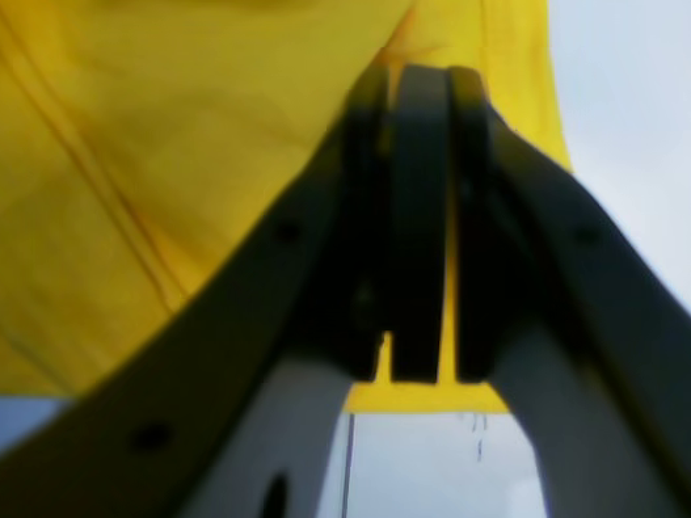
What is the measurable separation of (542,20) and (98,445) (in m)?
0.132

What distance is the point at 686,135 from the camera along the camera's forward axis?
17.0 centimetres

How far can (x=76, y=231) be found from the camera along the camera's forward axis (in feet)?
0.543

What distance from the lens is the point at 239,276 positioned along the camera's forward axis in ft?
0.257

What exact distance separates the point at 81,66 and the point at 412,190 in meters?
0.102

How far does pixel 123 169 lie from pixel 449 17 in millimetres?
78

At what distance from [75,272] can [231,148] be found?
4.4 centimetres

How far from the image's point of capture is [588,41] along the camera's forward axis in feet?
0.541

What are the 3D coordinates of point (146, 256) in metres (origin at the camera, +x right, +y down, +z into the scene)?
(-0.044, -0.001, 0.168)

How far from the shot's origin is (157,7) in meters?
0.153

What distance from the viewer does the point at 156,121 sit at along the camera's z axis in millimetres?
160

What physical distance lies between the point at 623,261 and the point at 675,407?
0.021 meters

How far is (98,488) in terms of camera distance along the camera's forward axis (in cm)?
5.6

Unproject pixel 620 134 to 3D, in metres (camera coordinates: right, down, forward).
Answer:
(0.069, -0.031, 0.171)

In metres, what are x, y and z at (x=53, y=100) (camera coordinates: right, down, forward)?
(-0.062, -0.034, 0.159)

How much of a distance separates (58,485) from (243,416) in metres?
0.014

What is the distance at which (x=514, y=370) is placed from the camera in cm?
9.2

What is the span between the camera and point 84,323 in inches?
6.71
